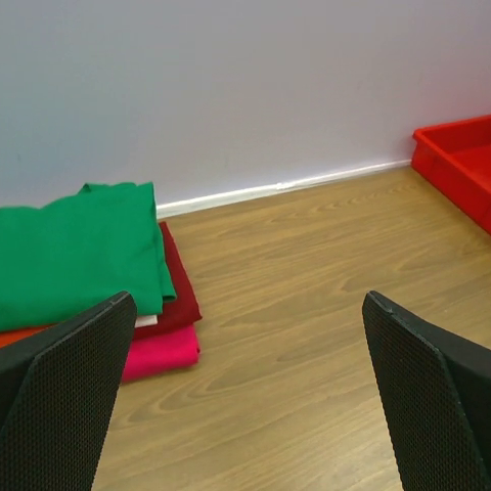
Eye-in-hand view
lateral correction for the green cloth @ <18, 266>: left
